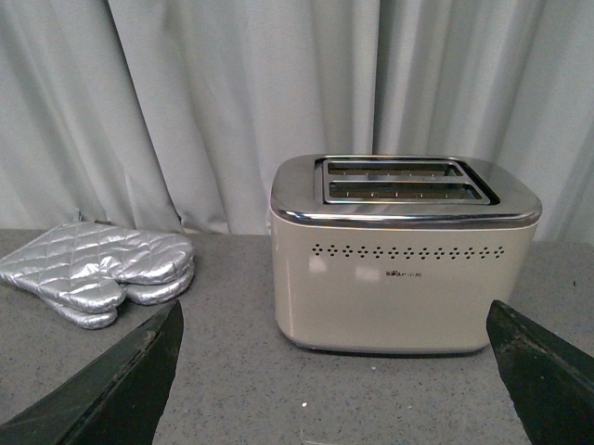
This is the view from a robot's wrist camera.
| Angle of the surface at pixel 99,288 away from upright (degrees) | 87 deg |
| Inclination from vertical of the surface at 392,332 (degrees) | 1 deg |
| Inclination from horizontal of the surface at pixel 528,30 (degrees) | 89 deg |
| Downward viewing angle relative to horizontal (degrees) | 30 deg |
